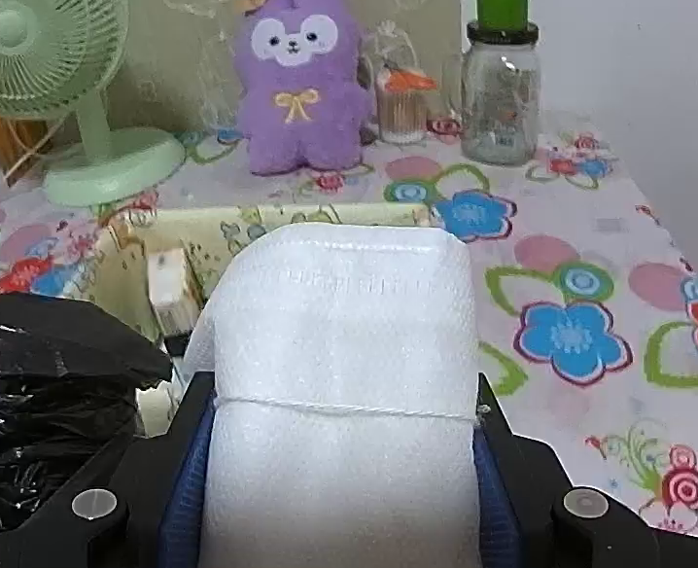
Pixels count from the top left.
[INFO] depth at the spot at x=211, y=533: 9.0 centimeters
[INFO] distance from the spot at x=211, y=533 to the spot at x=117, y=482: 1.8 centimeters
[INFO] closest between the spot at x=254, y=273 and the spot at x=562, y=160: the spot at x=254, y=273
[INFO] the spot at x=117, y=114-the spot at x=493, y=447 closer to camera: the spot at x=493, y=447
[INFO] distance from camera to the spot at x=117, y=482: 8.3 centimeters
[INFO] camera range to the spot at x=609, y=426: 32.1 centimeters
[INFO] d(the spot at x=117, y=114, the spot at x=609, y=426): 68.4 centimeters
